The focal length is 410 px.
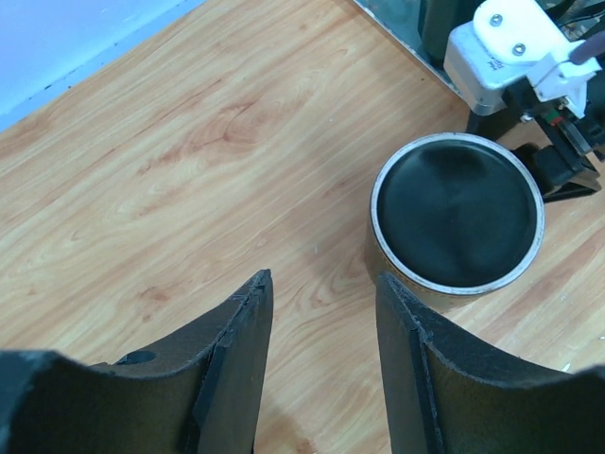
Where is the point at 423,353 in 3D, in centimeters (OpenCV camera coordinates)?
(2.4, 2.5, 7.9)

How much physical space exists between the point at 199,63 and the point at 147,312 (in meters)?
0.250

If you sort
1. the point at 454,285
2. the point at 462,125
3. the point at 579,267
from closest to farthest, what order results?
the point at 454,285
the point at 579,267
the point at 462,125

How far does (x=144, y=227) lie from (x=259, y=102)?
160 mm

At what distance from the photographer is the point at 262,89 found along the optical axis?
1.330ft

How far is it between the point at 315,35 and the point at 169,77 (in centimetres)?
15.4

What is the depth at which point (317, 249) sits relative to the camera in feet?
1.157

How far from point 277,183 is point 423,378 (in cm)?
31.0

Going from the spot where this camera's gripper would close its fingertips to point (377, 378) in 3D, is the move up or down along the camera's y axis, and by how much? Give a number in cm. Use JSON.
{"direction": "down", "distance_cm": 10.0}

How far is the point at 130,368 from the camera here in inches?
2.57

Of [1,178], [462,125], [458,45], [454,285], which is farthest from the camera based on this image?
[1,178]

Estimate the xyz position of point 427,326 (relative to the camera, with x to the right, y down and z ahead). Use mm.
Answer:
(29, 23, 92)

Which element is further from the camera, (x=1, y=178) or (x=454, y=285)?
(x=1, y=178)

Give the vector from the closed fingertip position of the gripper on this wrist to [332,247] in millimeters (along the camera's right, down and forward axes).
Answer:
(18, -1, 202)

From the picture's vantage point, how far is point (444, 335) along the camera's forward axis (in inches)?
3.46

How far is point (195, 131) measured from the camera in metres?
0.400

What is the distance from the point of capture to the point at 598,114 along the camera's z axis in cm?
22.5

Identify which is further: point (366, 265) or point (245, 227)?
point (245, 227)

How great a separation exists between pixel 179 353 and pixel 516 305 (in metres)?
0.314

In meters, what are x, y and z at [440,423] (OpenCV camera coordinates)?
(0.023, 0.032, 0.065)

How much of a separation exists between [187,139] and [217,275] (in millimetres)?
138

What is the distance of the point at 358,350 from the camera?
32.4 centimetres

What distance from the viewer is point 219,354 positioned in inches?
3.03

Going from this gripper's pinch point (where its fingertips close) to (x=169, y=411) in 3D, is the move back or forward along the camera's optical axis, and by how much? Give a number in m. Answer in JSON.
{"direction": "back", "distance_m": 0.097}

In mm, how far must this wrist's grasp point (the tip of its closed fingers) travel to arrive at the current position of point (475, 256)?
120

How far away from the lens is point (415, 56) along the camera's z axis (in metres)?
0.383

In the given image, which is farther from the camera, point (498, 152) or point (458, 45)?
point (498, 152)
